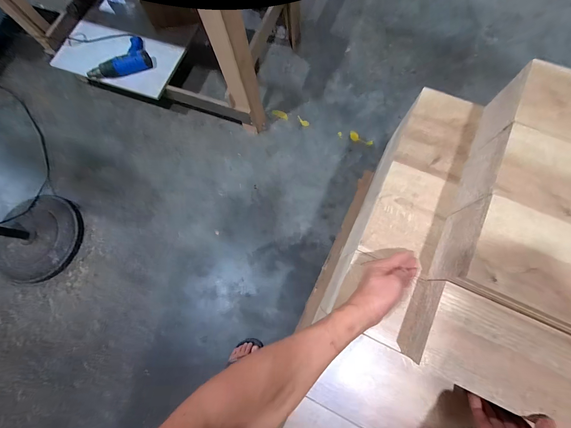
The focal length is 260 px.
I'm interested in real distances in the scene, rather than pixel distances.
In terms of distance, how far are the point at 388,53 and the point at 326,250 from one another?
45.93 inches

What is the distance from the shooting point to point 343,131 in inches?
51.59

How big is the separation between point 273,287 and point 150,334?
598 mm

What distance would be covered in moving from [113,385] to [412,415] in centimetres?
125.5

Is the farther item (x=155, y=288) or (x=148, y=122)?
(x=148, y=122)

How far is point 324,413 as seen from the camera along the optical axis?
43.0cm

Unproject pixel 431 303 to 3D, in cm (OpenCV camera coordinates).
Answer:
(23.2, 14.3, 41.4)

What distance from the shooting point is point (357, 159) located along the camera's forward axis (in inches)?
49.98

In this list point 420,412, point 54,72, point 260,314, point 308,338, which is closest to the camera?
point 308,338

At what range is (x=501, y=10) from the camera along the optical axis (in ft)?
5.056

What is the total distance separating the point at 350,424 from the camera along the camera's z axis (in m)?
0.426

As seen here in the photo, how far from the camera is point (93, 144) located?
1342mm

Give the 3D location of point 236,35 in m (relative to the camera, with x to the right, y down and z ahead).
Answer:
(-0.158, -0.579, 0.844)

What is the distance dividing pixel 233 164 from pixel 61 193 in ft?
2.616

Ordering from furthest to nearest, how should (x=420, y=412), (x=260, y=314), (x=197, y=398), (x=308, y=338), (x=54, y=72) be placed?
(x=54, y=72) → (x=260, y=314) → (x=420, y=412) → (x=308, y=338) → (x=197, y=398)

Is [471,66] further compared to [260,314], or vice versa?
[471,66]

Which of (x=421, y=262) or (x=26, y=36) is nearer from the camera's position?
(x=421, y=262)

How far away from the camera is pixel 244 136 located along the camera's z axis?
1.297m

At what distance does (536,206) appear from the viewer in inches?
14.75

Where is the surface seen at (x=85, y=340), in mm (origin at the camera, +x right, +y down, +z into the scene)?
(-882, 559, 1146)

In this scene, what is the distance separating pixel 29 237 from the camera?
1.089 meters

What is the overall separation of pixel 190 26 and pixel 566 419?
1.793m

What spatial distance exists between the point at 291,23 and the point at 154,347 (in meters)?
1.706
